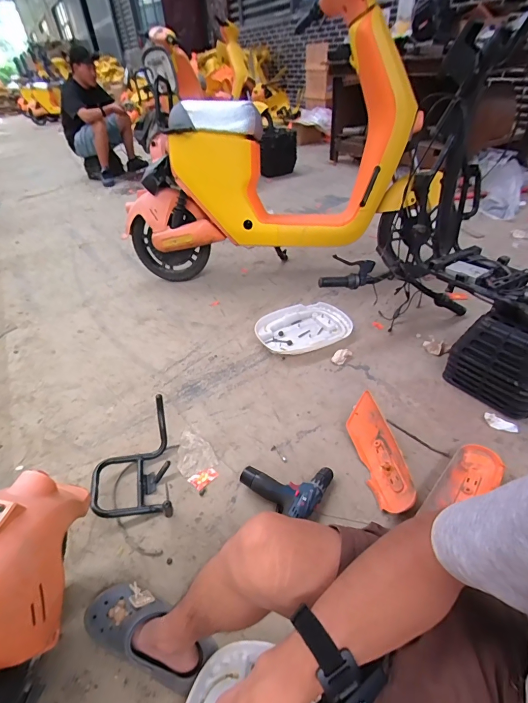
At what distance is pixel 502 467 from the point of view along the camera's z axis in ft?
2.782

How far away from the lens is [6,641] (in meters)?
0.415

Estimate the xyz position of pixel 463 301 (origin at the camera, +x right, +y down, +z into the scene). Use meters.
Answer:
(0.847, -0.206, 1.516)

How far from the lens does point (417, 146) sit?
4.854 ft

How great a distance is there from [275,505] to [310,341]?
0.629m

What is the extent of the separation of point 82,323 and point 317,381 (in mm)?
1090

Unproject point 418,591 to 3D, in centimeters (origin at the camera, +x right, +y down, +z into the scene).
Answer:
(14.5, 22.6, 31.1)

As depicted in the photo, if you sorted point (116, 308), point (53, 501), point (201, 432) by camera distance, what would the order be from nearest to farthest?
1. point (53, 501)
2. point (201, 432)
3. point (116, 308)

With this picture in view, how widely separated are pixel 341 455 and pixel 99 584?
2.124ft

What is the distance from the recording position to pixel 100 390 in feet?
3.953

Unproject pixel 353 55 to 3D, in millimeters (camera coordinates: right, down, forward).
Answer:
(329, -1077, 1382)

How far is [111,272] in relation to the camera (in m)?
1.969

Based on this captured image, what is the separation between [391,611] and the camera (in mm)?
306

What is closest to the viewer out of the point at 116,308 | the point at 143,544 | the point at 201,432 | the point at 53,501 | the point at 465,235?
the point at 53,501

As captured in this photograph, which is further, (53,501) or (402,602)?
(53,501)

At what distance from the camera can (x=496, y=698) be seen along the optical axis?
30.1 centimetres

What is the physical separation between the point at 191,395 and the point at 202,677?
73.5 centimetres

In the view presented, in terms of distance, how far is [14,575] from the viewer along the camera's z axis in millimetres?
435

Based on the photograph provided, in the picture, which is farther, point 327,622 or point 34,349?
point 34,349

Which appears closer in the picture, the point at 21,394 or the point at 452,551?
the point at 452,551

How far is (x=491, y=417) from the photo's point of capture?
0.989m

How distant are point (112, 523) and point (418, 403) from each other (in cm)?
92.6

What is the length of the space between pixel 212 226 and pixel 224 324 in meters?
0.457
